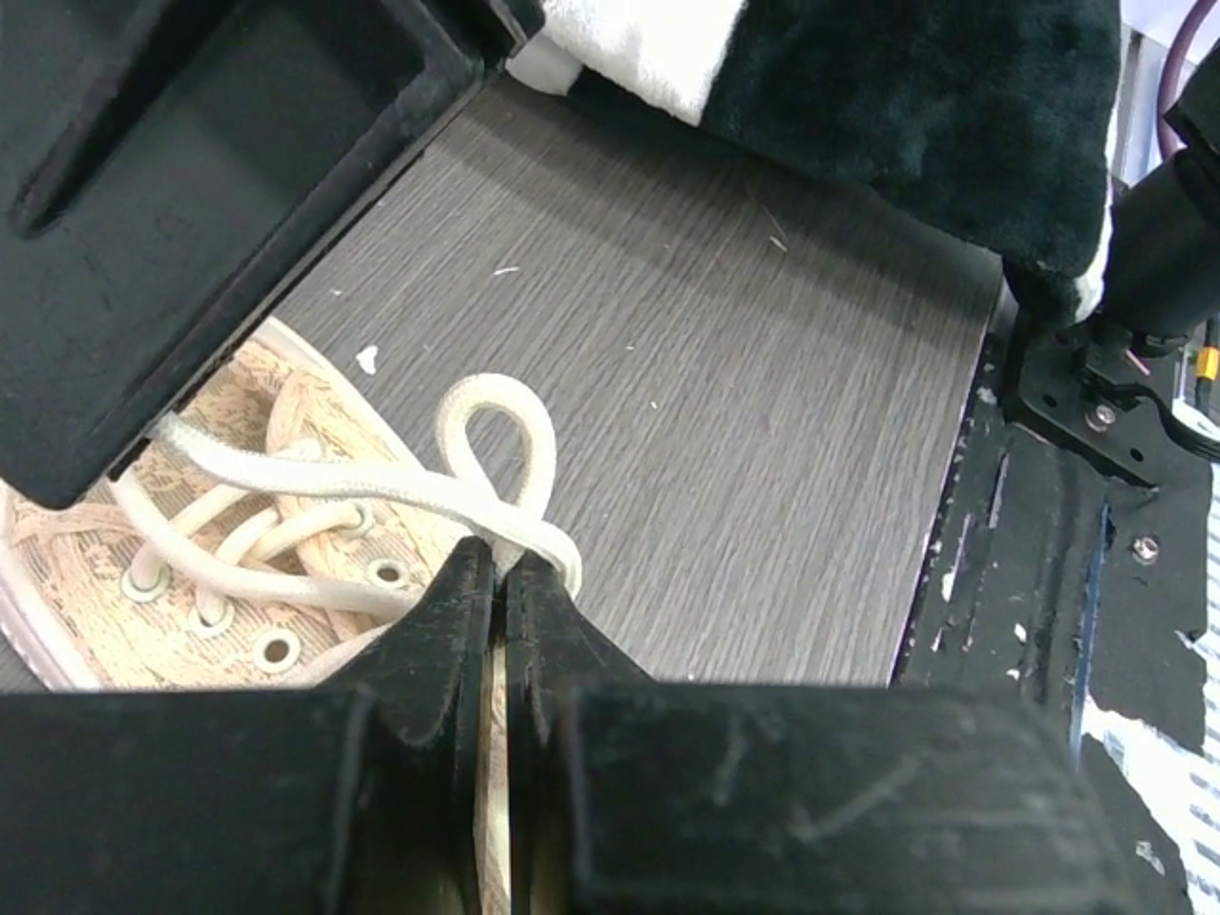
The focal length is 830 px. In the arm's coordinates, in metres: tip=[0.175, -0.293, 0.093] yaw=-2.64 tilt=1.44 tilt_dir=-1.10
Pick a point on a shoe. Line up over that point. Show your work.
Shoe: pixel (239, 561)
Spot straight below the gripper: (497, 561)
Error right in the image ≈ -0.046 m
Error up in the image ≈ 0.006 m
Image right, in the arm's axes = (cos(yaw), sin(yaw)) = (cos(-2.64), sin(-2.64)) = (-0.877, -0.481)
Image up, in the arm's axes = (-sin(yaw), cos(yaw)) = (0.481, -0.877)
Move = error right × image right + error up × image up = -0.046 × (-0.877, -0.481) + 0.006 × (0.481, -0.877) = (0.043, 0.017) m
New position = tip + move = (0.175, -0.293) + (0.043, 0.017) = (0.218, -0.276) m
Length of the move = √(0.043² + 0.017²) = 0.046 m
Lined up before the move (within 0.02 m)? 0.046 ≥ 0.02, so no
